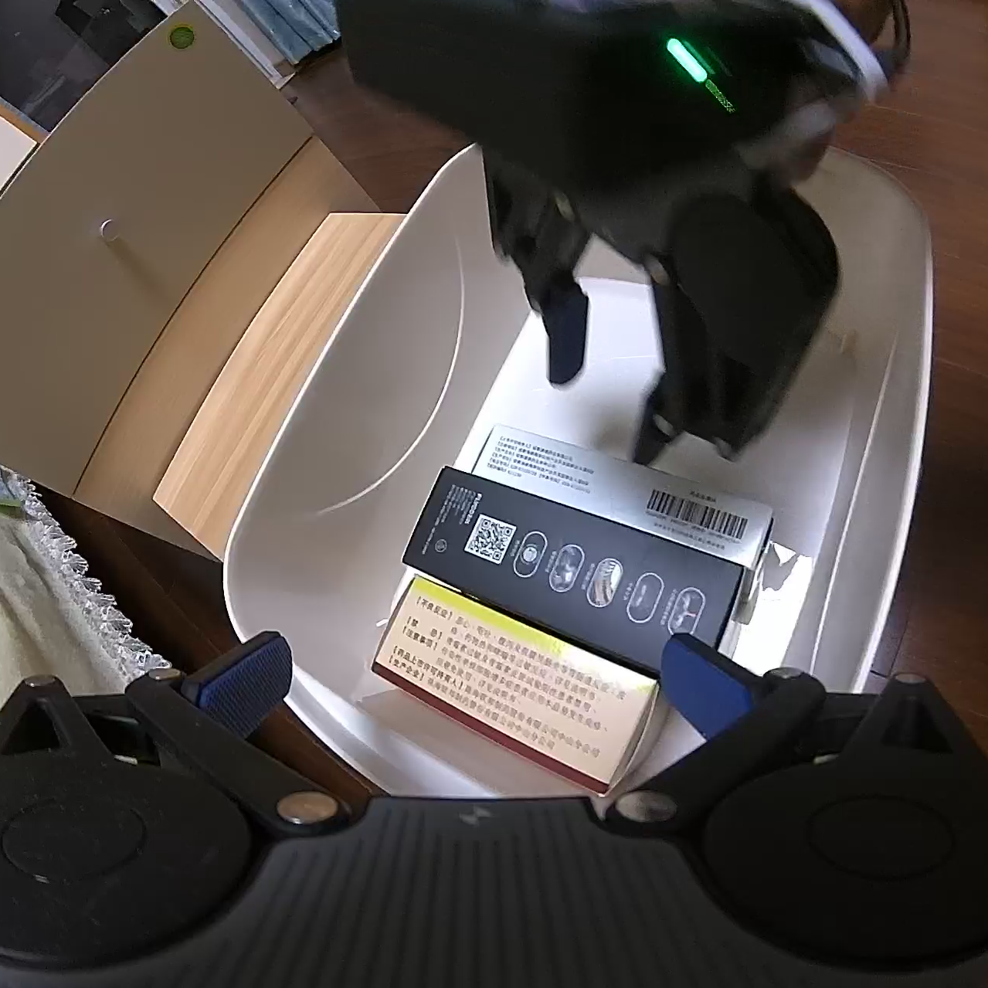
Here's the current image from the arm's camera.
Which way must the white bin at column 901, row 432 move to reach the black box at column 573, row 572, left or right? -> left
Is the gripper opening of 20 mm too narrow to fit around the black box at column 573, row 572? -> yes
